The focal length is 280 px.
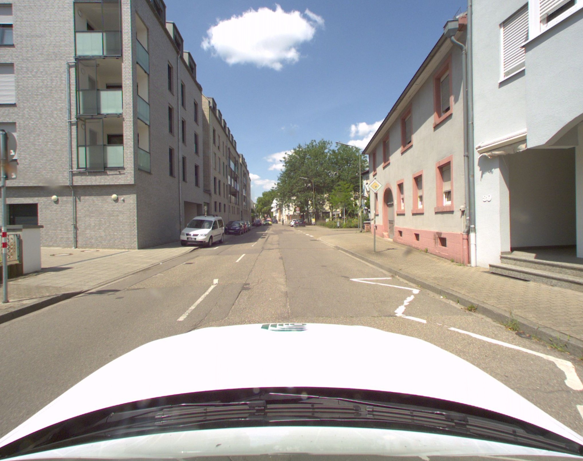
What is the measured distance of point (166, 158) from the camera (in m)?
17.6

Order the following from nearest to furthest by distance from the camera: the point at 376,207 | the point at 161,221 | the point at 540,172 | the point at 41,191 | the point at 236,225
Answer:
the point at 540,172 < the point at 41,191 < the point at 161,221 < the point at 376,207 < the point at 236,225

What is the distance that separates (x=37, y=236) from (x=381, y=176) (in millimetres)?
17798

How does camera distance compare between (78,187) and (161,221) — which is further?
(161,221)

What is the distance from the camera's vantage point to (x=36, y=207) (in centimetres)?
1370

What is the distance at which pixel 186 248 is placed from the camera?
580 inches

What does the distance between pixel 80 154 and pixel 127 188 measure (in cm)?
284

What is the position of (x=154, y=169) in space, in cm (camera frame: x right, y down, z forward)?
(-808, -351, 1576)

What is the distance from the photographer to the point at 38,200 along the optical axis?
13355 millimetres

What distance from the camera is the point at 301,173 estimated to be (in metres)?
52.9

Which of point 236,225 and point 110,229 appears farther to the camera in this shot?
point 236,225

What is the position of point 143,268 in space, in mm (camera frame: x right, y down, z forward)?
(-5094, 1279, 9323)

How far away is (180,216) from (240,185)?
36504 millimetres

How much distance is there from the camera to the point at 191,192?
76.0 feet

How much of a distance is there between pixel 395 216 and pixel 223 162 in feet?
92.7

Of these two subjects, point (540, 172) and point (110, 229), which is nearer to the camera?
point (540, 172)

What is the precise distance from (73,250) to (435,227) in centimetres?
1574

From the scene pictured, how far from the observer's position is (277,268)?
8595 mm

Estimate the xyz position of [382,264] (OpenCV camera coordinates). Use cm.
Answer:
(282, 102, 886)

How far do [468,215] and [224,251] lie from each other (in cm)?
1035

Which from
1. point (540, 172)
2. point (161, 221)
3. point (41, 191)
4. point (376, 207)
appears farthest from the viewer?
point (376, 207)

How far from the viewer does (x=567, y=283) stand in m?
5.26

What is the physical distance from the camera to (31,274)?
7.56m
